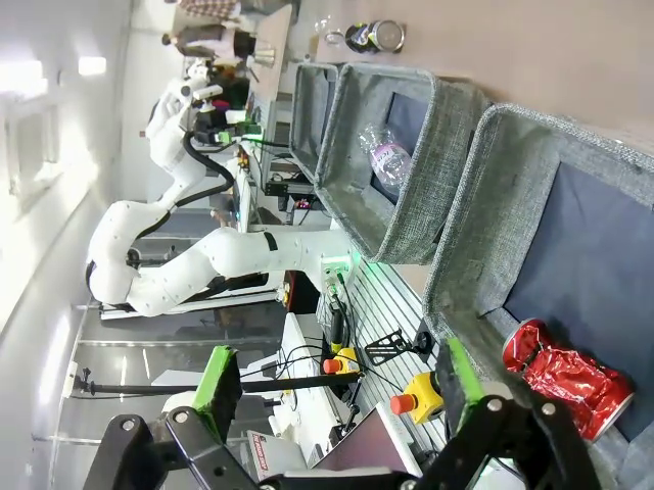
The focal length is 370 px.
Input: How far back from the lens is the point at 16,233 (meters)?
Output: About 2.216 meters.
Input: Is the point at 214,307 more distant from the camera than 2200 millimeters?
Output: Yes.
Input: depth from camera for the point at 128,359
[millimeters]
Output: 3136 millimeters or so.
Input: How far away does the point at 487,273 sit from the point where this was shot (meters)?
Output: Looks like 0.369 meters.
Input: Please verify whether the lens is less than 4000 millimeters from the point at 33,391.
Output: Yes.
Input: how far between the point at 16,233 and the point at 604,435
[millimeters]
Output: About 3387 millimeters.
